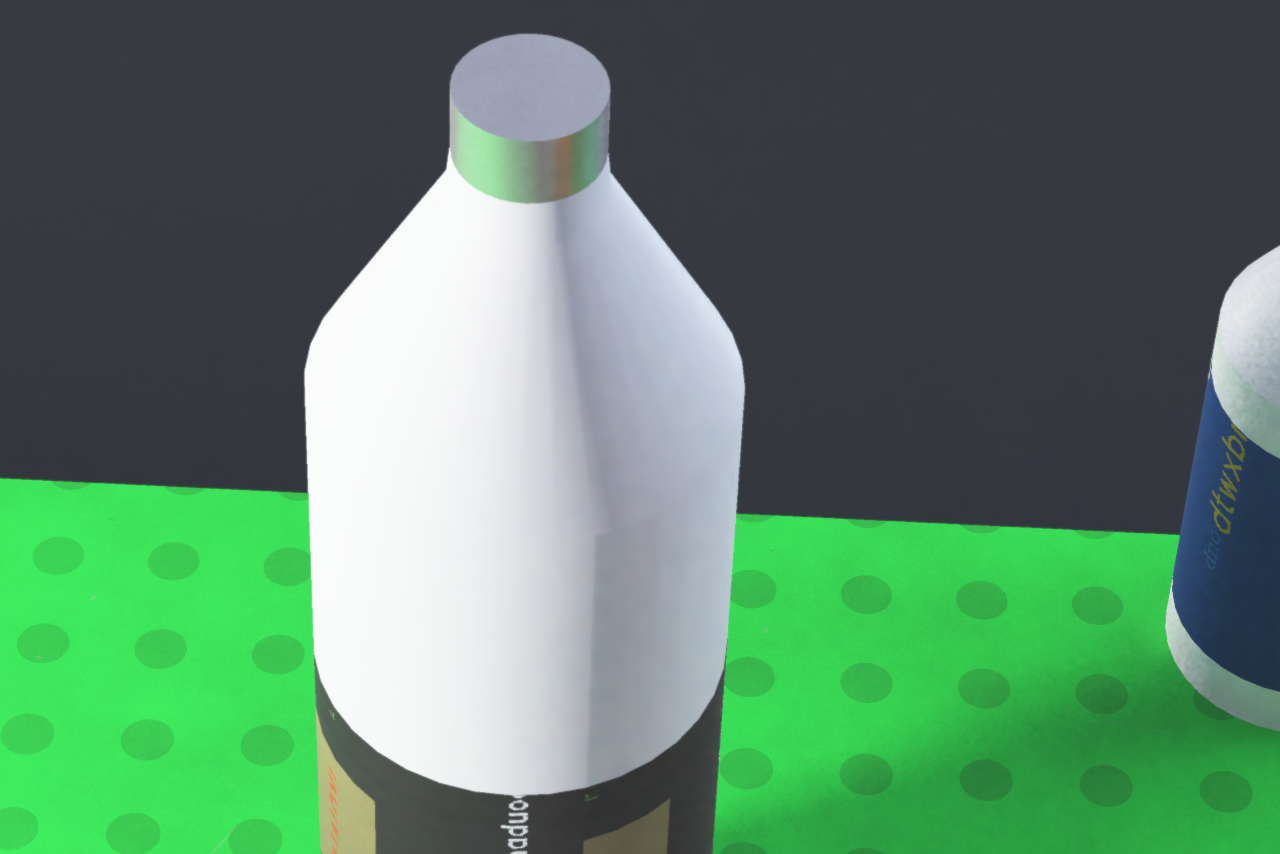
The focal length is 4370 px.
What is the distance between the camera and the bottle at x=522, y=500?
[1] 585 mm [2] 841 mm [3] 407 mm
=> 2
I want to know how far the spot at x=308, y=640 is from the bottle at x=522, y=500.
[1] 1217 mm [2] 300 mm [3] 604 mm [4] 149 mm
=> 2
Q: distance between the spot at x=959, y=319 and the spot at x=648, y=834?
[1] 325 mm [2] 654 mm [3] 1317 mm [4] 2651 mm
=> 3
Compare the depth of the spot at x=648, y=834 and the spot at x=308, y=640. Which is farther?
[1] the spot at x=308, y=640 [2] the spot at x=648, y=834
=> 1
